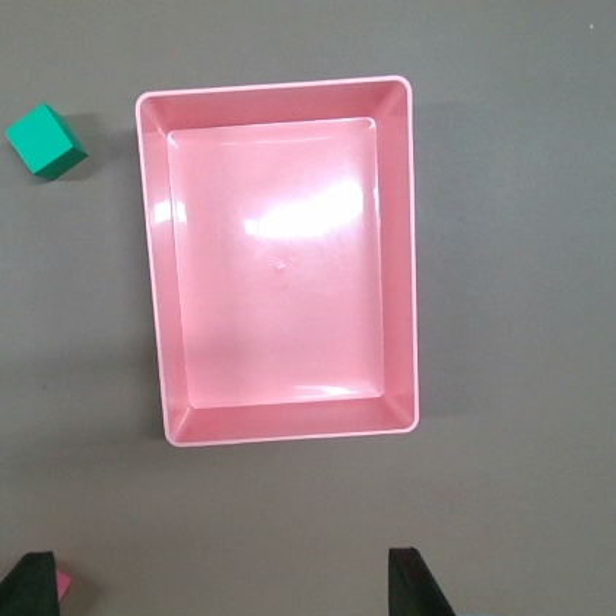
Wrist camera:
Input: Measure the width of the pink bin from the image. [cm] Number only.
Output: 24.4
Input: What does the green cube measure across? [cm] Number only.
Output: 5.5
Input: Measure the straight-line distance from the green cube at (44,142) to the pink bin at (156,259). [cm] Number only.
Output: 16.3
